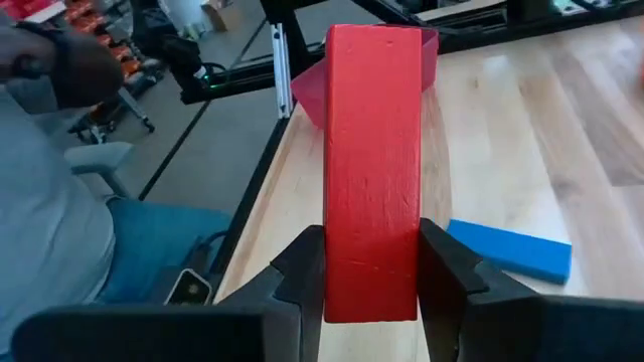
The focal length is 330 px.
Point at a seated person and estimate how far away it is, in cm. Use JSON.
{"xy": [60, 201], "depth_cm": 60.6}
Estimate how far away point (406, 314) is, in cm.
9.3
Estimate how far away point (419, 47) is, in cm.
9.6
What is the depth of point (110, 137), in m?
2.693
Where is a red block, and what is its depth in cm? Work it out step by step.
Position in the image: (371, 151)
Edge pixels: (369, 320), (374, 26)
Span in pixels = √((374 - 369)² + (320 - 26)²) = 294 px
Real span ≈ 8.5 cm
Distance = focal length · real span / span in pixels = 330 · 8.5 / 294 = 9.5 cm
